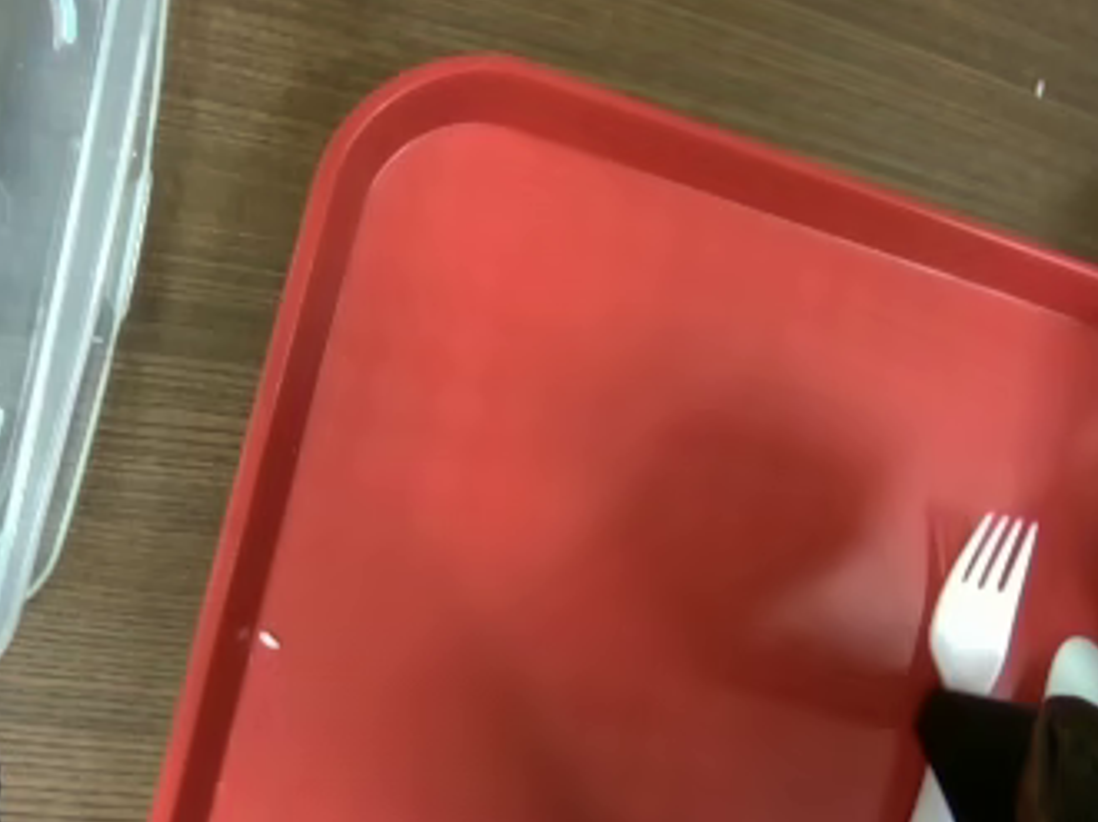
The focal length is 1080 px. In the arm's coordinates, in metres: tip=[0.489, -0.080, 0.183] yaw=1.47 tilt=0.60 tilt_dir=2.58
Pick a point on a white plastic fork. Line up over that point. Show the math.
White plastic fork: pixel (983, 590)
Going straight down, the gripper lands at: (287, 554)
Gap right in the image ≈ 0.210 m
Gap up in the image ≈ -0.014 m
Image right, in the arm's axes = (cos(yaw), sin(yaw)) = (cos(1.47), sin(1.47)) = (0.101, 0.995)
Image up, in the arm's axes = (-sin(yaw), cos(yaw)) = (-0.995, 0.101)
Move = gap right × image right + gap up × image up = 0.210 × (0.101, 0.995) + (-0.014) × (-0.995, 0.101) = (0.035, 0.208) m
New position = tip + move = (0.489, -0.080) + (0.035, 0.208) = (0.524, 0.128) m
Distance to move = √(0.035² + 0.208²) = 0.211 m
Lined up already (within 0.02 m)? 0.211 ≥ 0.02, so no
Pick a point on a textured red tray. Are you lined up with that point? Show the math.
Textured red tray: pixel (673, 381)
Going straight down, the gripper lands at: (287, 554)
Gap right in the image ≈ 0.108 m
Gap up in the image ≈ 0.047 m
Image right, in the arm's axes = (cos(yaw), sin(yaw)) = (cos(1.47), sin(1.47)) = (0.101, 0.995)
Image up, in the arm's axes = (-sin(yaw), cos(yaw)) = (-0.995, 0.101)
Move = gap right × image right + gap up × image up = 0.108 × (0.101, 0.995) + 0.047 × (-0.995, 0.101) = (-0.036, 0.112) m
New position = tip + move = (0.489, -0.080) + (-0.036, 0.112) = (0.453, 0.032) m
Distance to move = √((-0.036)² + 0.112²) = 0.118 m
Lined up (within 0.02 m)? 0.118 ≥ 0.02, so no
